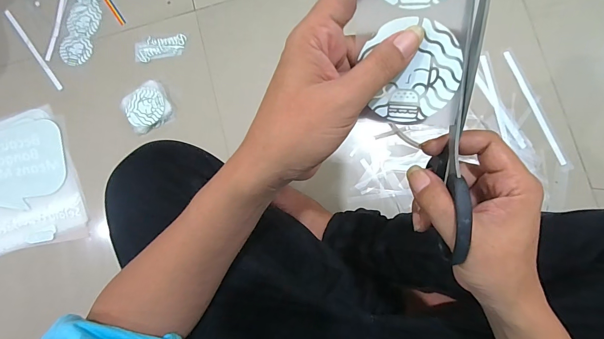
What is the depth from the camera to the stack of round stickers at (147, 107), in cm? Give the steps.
Opposite edges: (126, 118), (167, 96)
Physical span parallel to the image plane ≈ 8.9 cm
Apparent span = √((167 - 126)² + (118 - 96)²) = 47 px
Focal length ≈ 320 px
Distance = focal length · physical span / apparent span = 320 · 8.9 / 47 = 60.6 cm
